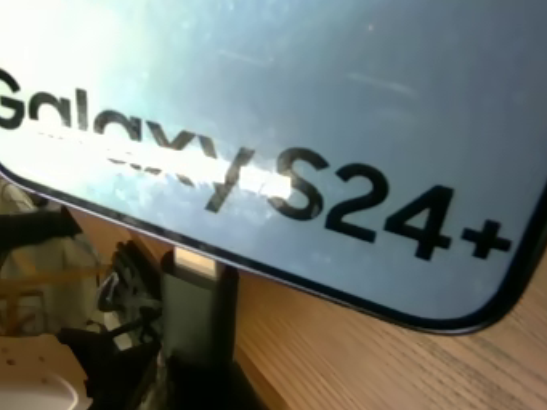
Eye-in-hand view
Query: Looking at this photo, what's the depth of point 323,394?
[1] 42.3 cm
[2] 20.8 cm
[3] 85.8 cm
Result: 1
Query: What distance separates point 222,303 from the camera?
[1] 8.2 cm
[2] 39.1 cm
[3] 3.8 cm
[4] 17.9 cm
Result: 1
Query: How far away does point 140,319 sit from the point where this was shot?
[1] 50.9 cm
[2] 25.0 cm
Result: 1
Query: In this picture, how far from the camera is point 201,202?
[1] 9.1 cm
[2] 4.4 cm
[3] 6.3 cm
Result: 3
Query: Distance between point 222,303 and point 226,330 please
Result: 0.6 cm.
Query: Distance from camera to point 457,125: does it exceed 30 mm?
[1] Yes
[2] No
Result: 1
